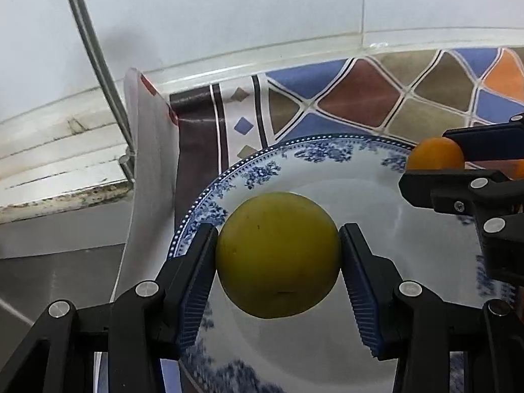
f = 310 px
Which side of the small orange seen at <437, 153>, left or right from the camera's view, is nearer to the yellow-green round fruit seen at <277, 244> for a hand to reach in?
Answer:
left
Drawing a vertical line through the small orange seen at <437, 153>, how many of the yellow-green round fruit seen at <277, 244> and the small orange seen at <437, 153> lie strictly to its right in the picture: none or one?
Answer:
none
